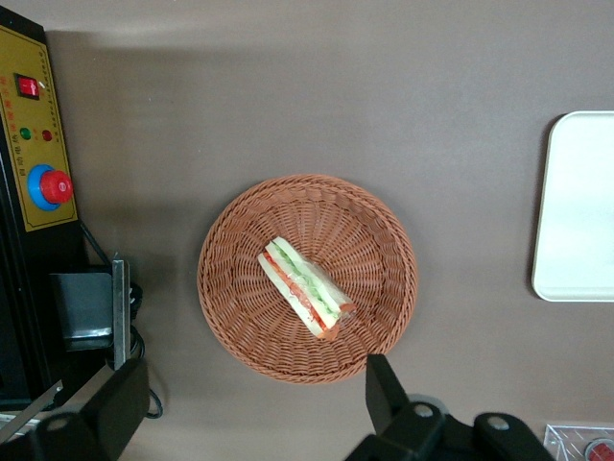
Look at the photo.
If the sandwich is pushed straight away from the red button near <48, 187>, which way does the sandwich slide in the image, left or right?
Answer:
right
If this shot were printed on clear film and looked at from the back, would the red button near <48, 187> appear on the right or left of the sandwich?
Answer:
right
